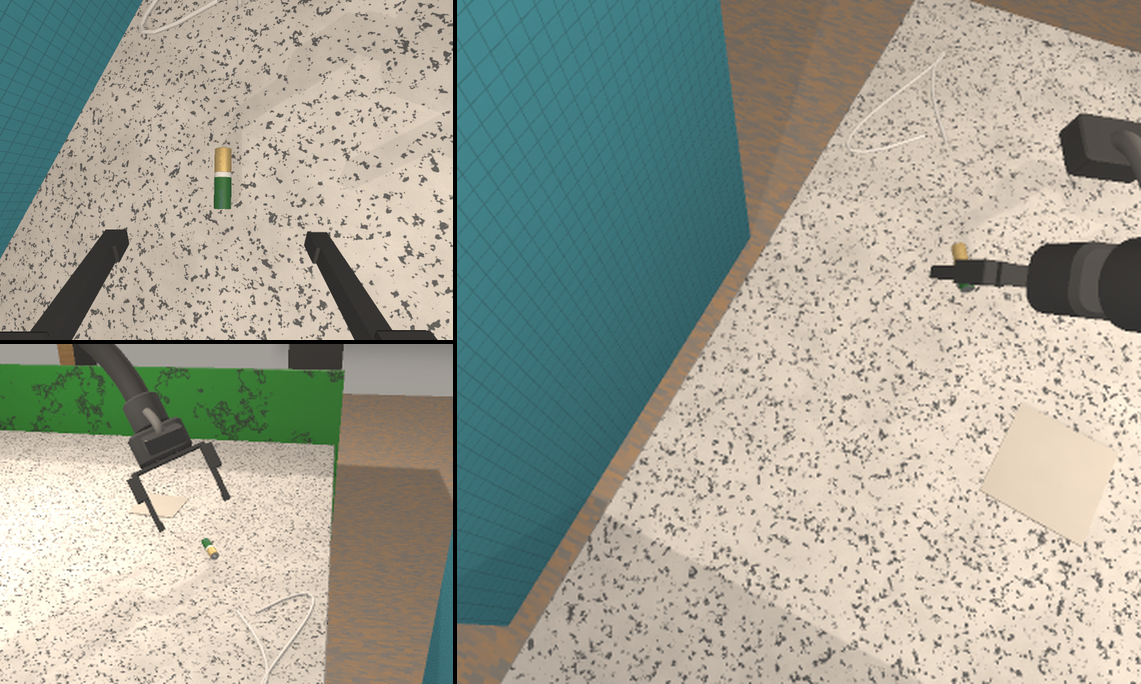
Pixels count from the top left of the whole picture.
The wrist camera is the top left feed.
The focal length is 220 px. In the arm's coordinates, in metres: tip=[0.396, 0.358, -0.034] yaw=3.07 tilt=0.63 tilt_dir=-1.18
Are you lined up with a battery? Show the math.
Battery: at (222, 179)
Spot straight below the gripper: (237, 227)
Gap right in the image ≈ -0.009 m
Gap up in the image ≈ 0.038 m
Image right, in the arm's axes = (cos(yaw), sin(yaw)) = (cos(3.07), sin(3.07)) = (-0.997, 0.072)
Image up, in the arm's axes = (-sin(yaw), cos(yaw)) = (-0.072, -0.997)
Move = gap right * image right + gap up * image up = -0.009 * (-0.997, 0.072) + 0.038 * (-0.072, -0.997) = (0.006, -0.039) m
New position = tip + move = (0.396, 0.358) + (0.006, -0.039) = (0.402, 0.319) m
Distance to move = sqrt(0.006^2 + (-0.039)^2) = 0.039 m
Lined up (within 0.02 m)? 0.039 >= 0.02, so no
